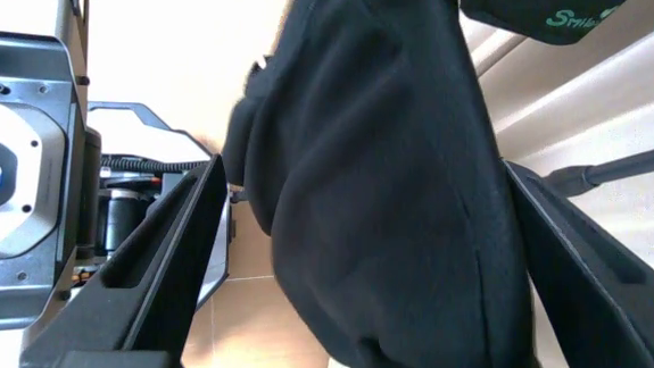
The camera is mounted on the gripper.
Is it the case that the spot at pixel x=225, y=298 lies farther from the camera than the spot at pixel x=60, y=172? Reply YES or NO.
YES
Which one is more in the foreground, the spot at pixel x=109, y=21 or the spot at pixel x=221, y=268?
the spot at pixel x=221, y=268
What distance separates the spot at pixel x=541, y=63 from the camera?
815 mm
Who's farther from the camera here, the spot at pixel x=116, y=209 or the spot at pixel x=639, y=193?
the spot at pixel x=116, y=209
How far apart, point to point, are the spot at pixel x=116, y=209 and the spot at pixel x=60, y=172?
557 mm
